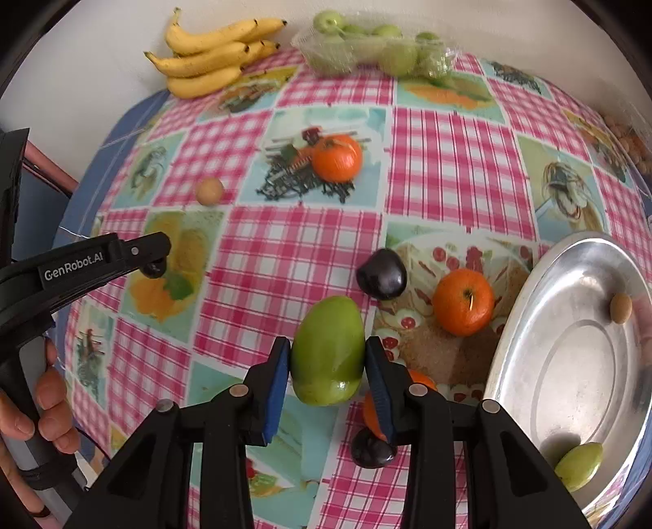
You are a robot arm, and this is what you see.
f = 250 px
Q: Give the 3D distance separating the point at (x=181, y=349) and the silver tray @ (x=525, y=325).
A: 250 mm
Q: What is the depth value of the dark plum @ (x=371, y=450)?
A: 113 mm
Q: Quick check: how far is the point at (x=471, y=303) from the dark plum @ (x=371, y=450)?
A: 96 mm
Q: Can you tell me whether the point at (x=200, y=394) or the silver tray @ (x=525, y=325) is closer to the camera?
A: the silver tray @ (x=525, y=325)
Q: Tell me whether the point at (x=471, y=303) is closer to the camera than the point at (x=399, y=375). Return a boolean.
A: false
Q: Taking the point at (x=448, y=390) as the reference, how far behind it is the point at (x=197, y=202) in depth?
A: 79 mm
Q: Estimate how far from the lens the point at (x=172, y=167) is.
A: 235 mm
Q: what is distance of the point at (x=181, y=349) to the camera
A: 170 mm
